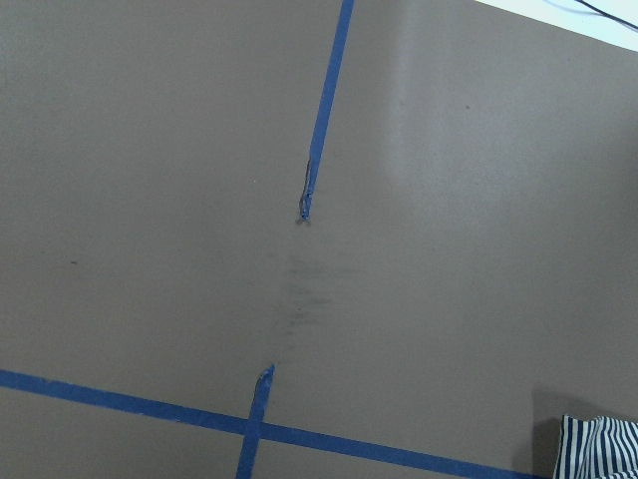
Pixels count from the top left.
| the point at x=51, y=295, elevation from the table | 0.0 centimetres |
